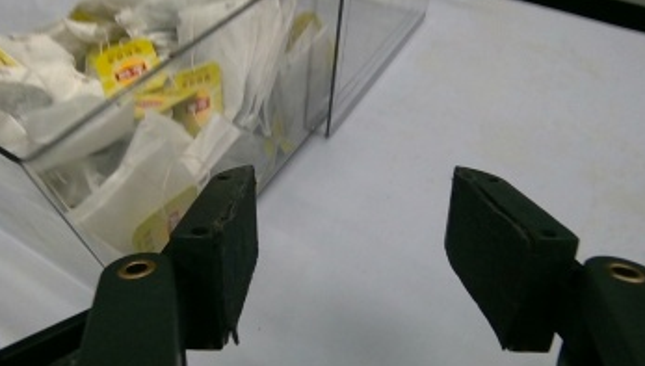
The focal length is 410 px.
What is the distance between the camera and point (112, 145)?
14.8 cm

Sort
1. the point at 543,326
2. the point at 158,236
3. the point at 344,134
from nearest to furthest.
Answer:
the point at 543,326 → the point at 158,236 → the point at 344,134

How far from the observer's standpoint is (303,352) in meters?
0.159

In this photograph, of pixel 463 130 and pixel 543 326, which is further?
pixel 463 130

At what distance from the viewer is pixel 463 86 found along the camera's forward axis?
0.938ft

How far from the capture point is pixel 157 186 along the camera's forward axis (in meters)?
0.136

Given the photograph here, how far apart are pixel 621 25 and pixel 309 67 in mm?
2181

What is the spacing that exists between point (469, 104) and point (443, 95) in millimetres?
18

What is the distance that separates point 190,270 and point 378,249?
5.15 inches

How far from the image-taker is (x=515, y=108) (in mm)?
273

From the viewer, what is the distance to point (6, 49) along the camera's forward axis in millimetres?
181

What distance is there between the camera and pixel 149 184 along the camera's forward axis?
134 millimetres

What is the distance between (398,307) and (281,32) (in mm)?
129

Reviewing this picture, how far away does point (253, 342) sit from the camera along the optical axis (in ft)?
0.524

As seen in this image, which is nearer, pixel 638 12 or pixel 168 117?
pixel 168 117

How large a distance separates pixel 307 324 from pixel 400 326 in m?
0.039

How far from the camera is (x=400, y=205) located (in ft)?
0.692

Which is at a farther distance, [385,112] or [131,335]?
[385,112]

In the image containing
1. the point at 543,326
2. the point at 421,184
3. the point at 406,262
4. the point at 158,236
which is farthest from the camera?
the point at 421,184

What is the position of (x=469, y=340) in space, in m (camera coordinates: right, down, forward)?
(0.060, 0.065, 0.166)

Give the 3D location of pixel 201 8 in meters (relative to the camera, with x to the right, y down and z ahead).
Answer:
(-0.056, -0.082, 0.187)

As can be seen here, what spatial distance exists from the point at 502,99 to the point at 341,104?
0.389 ft

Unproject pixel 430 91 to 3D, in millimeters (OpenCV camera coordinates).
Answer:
(74, -63, 279)
